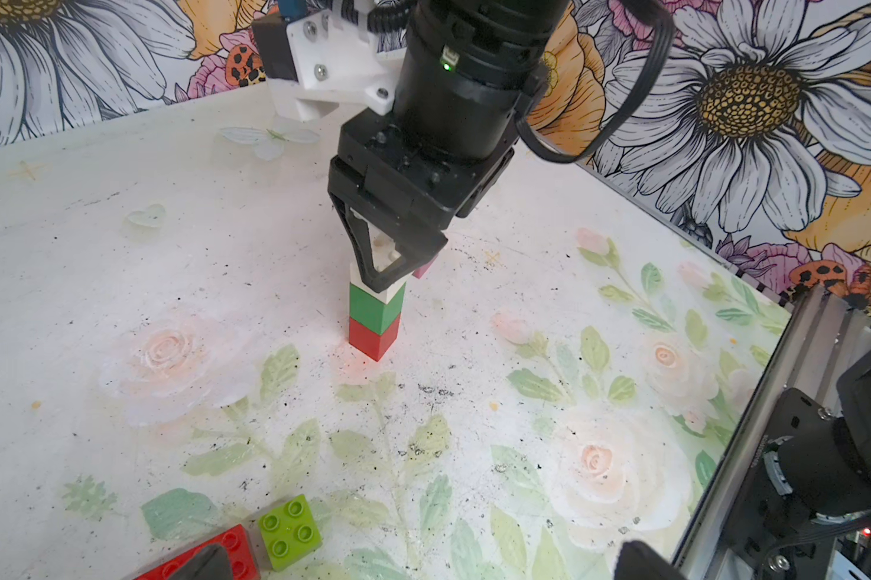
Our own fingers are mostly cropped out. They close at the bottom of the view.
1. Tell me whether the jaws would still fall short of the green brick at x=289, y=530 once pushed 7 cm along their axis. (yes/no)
yes
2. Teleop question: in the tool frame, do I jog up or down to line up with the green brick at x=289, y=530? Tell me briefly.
Move the gripper down.
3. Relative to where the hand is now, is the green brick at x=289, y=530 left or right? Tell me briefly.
Left!
